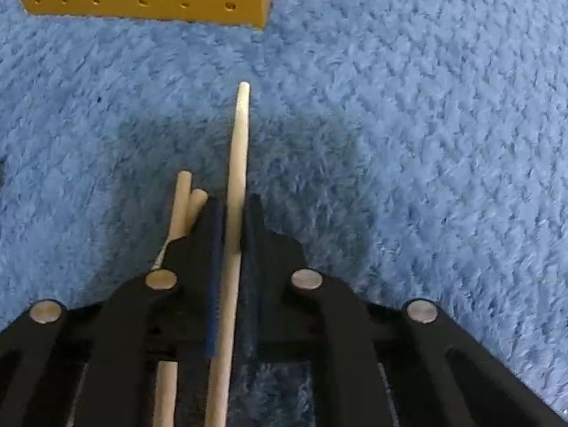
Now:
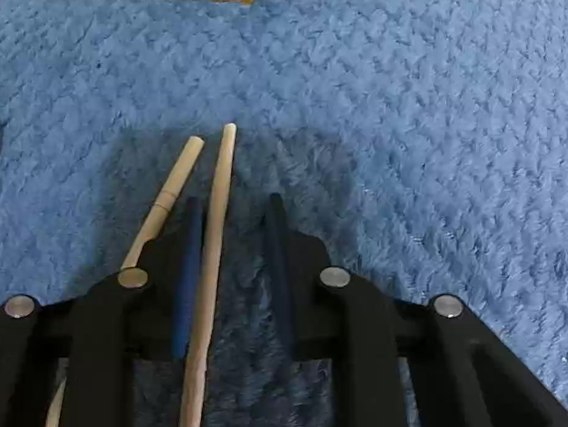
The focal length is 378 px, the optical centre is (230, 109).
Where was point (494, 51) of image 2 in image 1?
[523, 83]
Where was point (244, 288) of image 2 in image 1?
[247, 358]
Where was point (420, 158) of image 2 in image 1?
[441, 211]
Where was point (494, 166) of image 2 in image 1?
[517, 217]
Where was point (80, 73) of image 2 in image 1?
[79, 108]
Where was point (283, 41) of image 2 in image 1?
[298, 76]
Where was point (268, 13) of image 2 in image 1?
[282, 41]
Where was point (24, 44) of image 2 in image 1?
[21, 70]
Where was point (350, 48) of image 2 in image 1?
[371, 83]
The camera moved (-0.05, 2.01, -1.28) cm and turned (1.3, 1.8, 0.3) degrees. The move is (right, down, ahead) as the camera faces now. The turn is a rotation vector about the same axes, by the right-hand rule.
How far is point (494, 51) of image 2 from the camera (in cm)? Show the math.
In image 1: (523, 83)
Lens distortion: too large to triangulate
Depth ≈ 15.9 cm
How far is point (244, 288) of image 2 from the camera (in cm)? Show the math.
In image 1: (247, 358)
Lens distortion: too large to triangulate
Depth ≈ 10.8 cm
